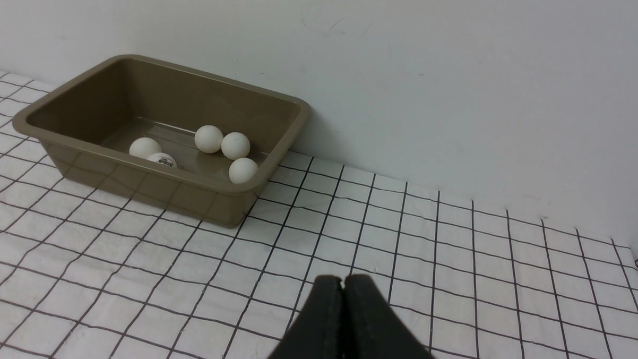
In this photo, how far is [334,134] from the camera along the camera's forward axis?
70.6 centimetres

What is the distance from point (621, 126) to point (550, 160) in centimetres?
8.9

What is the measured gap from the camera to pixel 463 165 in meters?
0.671

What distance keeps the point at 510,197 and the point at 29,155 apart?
0.671 m

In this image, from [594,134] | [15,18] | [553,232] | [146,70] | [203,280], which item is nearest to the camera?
[203,280]

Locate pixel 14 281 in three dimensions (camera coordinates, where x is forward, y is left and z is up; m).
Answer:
(0.498, 0.312, -0.105)

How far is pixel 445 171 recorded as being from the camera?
68.4 cm

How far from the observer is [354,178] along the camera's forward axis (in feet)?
2.315

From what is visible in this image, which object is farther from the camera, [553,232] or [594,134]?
[553,232]

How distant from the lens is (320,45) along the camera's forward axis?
0.634 m

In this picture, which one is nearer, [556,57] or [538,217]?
[556,57]

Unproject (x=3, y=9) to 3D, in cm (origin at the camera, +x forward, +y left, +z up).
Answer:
(76.5, 49.3, 26.6)

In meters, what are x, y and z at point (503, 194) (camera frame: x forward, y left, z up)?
(0.676, -0.260, -0.021)

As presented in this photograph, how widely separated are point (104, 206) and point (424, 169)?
1.410 ft

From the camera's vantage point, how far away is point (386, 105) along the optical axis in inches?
25.74

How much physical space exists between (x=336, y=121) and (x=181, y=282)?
31.2 cm

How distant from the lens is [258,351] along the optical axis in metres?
0.463

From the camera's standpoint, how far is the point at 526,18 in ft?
1.767

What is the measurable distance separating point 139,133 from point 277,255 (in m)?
0.316

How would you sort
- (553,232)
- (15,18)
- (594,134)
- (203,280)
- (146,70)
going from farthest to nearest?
(15,18) > (146,70) > (553,232) > (594,134) > (203,280)

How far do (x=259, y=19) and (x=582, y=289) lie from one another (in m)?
0.528

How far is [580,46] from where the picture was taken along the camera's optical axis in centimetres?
53.9
